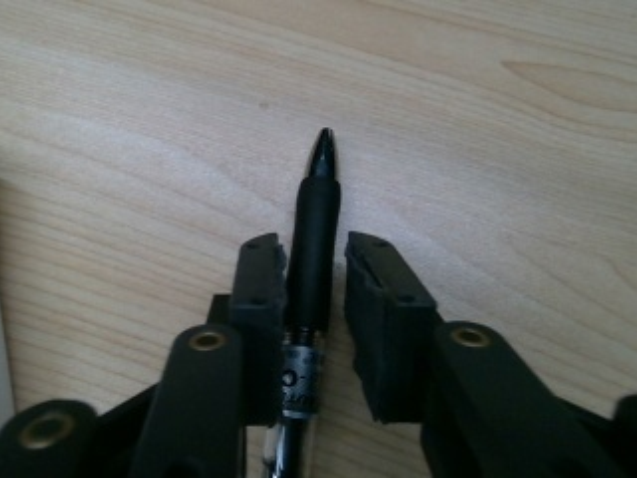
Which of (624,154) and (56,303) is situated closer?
(56,303)

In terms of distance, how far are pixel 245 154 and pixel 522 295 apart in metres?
0.084

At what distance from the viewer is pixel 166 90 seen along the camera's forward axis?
127mm

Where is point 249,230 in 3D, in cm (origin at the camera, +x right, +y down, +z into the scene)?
(-1.9, -0.2, 11.7)

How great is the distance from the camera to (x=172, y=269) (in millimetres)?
113

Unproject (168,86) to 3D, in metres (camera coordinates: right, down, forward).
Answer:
(-0.046, -0.046, 0.128)

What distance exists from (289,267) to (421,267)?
41mm

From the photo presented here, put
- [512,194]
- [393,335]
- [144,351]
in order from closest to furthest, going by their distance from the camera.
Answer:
1. [393,335]
2. [144,351]
3. [512,194]

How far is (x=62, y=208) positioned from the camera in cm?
11.5

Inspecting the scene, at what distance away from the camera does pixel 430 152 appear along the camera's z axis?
12.8cm

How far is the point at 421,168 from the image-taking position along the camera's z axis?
0.127m

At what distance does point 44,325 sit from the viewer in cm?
10.6

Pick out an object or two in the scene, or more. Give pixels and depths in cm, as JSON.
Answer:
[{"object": "black pen", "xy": [315, 214], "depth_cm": 9.5}]

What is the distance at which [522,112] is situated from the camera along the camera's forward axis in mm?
134

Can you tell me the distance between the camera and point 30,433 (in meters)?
0.051

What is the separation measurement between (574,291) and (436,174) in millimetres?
47

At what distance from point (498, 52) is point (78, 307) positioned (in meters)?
0.144

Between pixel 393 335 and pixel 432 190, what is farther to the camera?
pixel 432 190
